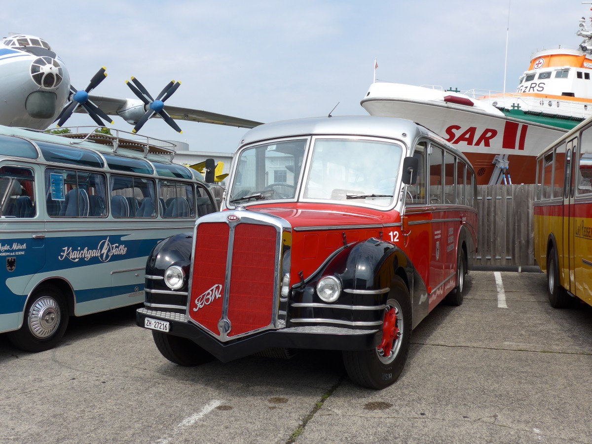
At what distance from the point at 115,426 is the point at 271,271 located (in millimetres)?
1568

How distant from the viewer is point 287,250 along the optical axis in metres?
4.08

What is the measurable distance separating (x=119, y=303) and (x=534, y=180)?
20.1m

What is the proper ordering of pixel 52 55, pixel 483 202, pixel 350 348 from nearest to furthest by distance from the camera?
pixel 350 348 < pixel 483 202 < pixel 52 55

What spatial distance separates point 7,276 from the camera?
18.1 ft

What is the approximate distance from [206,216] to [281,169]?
1.35 m

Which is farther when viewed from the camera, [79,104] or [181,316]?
[79,104]

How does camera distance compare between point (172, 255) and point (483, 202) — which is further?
point (483, 202)

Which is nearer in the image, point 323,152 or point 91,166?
point 323,152

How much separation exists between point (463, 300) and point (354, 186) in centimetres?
475

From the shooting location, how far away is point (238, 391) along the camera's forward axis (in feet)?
14.5

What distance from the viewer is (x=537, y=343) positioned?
5914 millimetres

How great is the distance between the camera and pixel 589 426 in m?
3.62

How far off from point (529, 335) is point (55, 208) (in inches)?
232

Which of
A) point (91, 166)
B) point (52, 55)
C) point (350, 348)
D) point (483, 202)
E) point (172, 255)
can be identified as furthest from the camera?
point (52, 55)

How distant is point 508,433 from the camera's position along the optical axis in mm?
3500

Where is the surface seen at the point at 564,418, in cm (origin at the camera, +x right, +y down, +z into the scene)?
(194, 141, 377)

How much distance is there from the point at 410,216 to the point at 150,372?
2982 mm

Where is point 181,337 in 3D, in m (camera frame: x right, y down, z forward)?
(-1.09, 1.10, 4.98)

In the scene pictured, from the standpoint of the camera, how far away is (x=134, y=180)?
783cm

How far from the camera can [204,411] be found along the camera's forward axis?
3.98 m

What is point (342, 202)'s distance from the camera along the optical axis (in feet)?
16.7

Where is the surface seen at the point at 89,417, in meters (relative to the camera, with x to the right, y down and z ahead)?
(-1.54, 1.45, 3.89)
